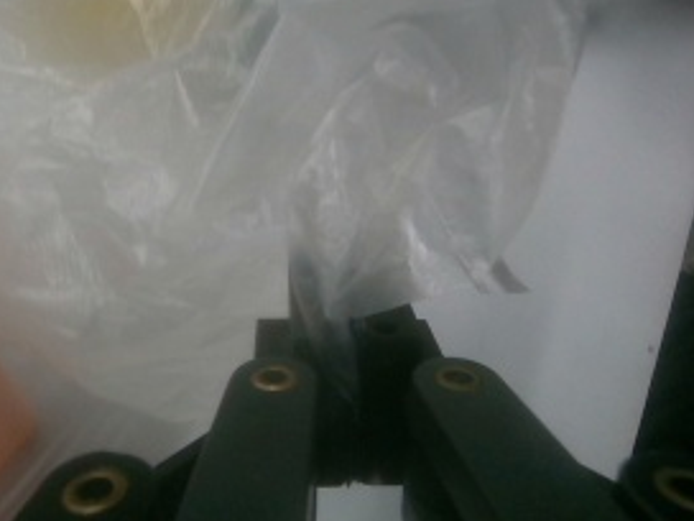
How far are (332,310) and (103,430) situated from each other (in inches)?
3.63

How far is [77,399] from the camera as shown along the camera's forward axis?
0.492 feet

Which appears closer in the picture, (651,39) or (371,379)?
(371,379)

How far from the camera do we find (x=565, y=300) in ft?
0.639

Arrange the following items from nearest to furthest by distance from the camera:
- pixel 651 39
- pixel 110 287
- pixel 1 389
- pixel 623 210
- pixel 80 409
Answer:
pixel 1 389 < pixel 80 409 < pixel 110 287 < pixel 623 210 < pixel 651 39

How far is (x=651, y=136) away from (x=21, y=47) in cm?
27.7

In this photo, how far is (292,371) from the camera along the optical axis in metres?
0.075

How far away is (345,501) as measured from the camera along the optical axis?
0.481 ft

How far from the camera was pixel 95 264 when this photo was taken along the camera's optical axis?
6.94 inches

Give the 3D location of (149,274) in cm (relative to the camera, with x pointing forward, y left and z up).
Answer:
(17.7, 6.6, -0.5)

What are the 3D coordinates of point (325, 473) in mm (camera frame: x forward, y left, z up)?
(78, 3, -30)

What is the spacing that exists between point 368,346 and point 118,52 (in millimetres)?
215

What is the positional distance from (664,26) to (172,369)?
30.2cm

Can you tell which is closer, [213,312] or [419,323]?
[419,323]

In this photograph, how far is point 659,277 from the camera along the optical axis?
20.4cm

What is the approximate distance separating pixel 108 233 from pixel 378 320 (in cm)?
12.9

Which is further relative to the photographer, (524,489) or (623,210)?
(623,210)

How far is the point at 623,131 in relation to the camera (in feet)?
0.821

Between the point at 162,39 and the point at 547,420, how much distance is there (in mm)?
219

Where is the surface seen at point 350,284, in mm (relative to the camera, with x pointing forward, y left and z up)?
(99, 0, -4)

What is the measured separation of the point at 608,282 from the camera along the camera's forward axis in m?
0.201

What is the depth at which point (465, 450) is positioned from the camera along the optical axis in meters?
0.061

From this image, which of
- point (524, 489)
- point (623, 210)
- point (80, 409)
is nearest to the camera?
point (524, 489)
